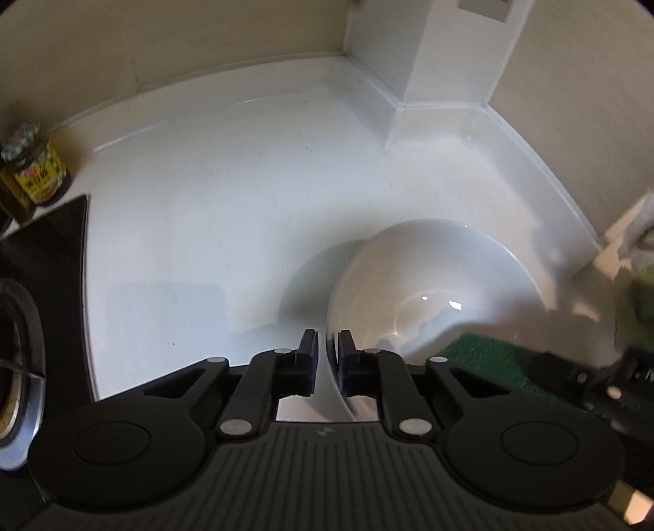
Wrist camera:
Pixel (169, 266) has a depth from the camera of 239 mm.
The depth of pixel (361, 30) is 291 mm.
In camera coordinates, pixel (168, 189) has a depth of 275 mm.
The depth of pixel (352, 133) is 340 mm.
